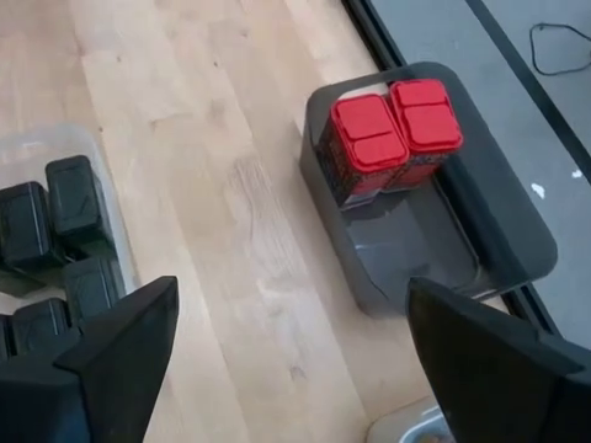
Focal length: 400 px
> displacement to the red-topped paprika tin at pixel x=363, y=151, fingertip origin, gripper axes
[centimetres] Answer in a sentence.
The arm brings its fingertips to the red-topped paprika tin at pixel x=363, y=151 by translating the gripper 7 cm right, 0 cm up and 20 cm forward.
